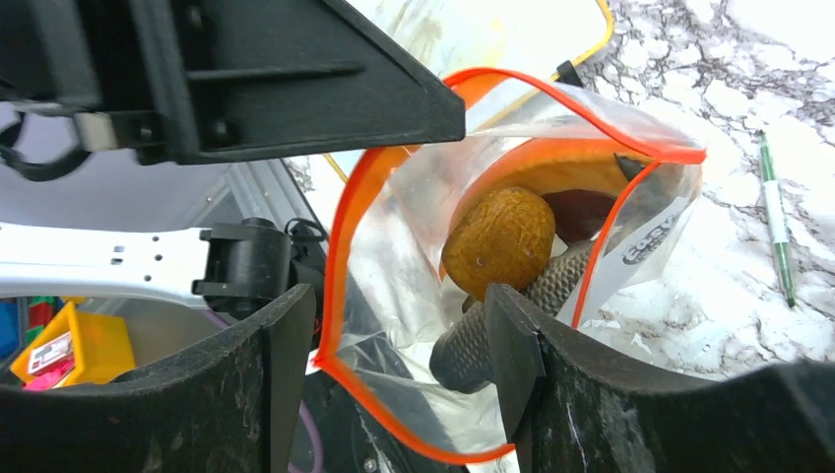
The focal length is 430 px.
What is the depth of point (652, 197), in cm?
15.9
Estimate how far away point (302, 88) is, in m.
0.126
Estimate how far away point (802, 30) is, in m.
0.341
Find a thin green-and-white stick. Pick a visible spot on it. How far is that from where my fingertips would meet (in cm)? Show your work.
Where the fingertips would meet: pixel (401, 292), depth ~ 14.9 cm
Thin green-and-white stick: pixel (776, 219), depth ~ 30.3 cm
Ahead = object depth - fingertip depth = 30.3 - 14.9 = 15.4 cm
Right of the fingertips ~ 26.2 cm
Down from the fingertips ~ -3.3 cm
Straight-line distance = sqrt(ahead**2 + right**2 + down**2) = sqrt(15.4**2 + 26.2**2 + (-3.3)**2) = 30.6 cm
